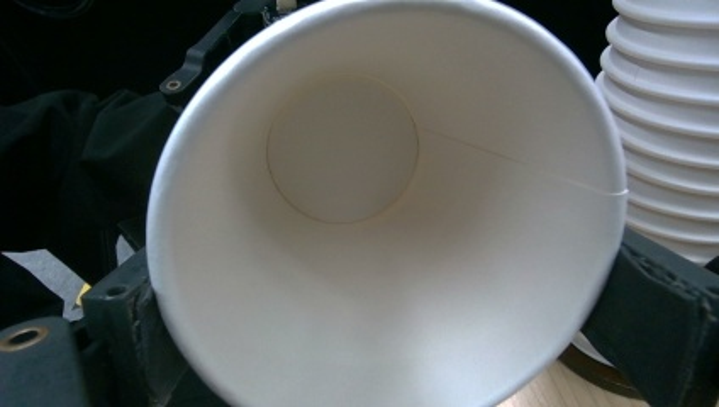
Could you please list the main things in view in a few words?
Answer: White cups, dark gripper jaws, dark fabric, wooden surface
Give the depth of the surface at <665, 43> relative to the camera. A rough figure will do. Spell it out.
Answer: five inches
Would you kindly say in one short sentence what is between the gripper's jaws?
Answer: An empty white cup is between the gripper's jaws.
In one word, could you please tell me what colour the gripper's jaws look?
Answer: Black
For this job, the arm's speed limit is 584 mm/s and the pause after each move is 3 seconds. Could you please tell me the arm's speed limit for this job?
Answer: The arm's speed limit is 584 mm/s.
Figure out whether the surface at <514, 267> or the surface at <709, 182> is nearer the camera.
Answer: the surface at <514, 267>
